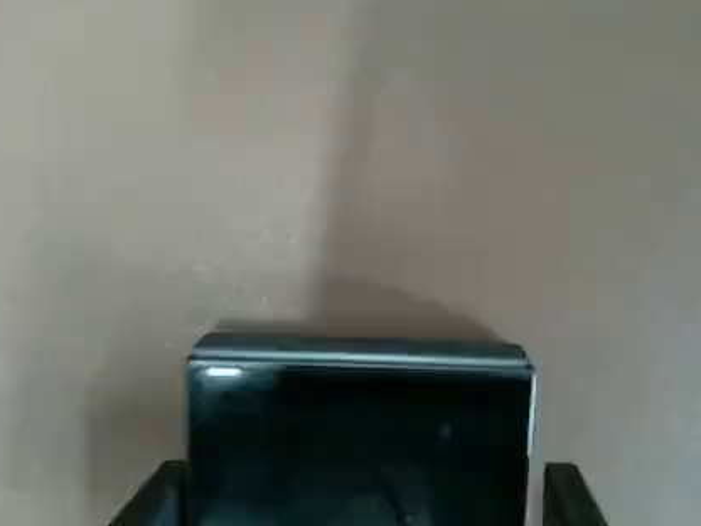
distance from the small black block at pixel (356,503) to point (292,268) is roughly 52 millimetres
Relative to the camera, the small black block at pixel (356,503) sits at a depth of 136 millimetres.
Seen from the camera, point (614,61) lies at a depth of 138 millimetres.
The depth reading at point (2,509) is 156 millimetres.
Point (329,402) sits 134 millimetres from the camera.
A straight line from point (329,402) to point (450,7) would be 87 millimetres long.
